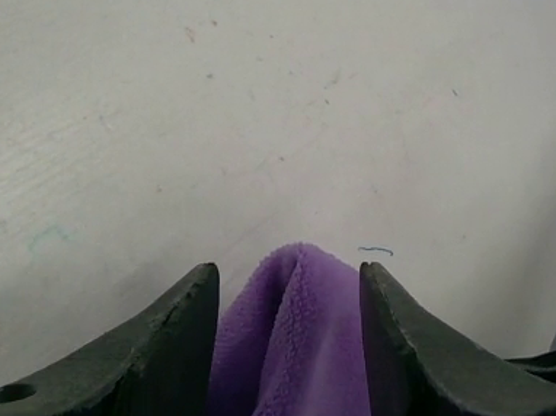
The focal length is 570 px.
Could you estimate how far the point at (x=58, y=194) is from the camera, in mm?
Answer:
Approx. 199 millimetres.
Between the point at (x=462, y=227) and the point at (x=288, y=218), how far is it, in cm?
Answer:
Approx. 12.4 centimetres.
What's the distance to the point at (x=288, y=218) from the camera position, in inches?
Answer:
Approx. 10.0 inches.
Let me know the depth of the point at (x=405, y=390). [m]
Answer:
Approx. 0.076 metres.
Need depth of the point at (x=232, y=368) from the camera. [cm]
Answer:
Approx. 19.4 centimetres.
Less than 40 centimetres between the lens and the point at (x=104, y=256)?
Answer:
Yes.
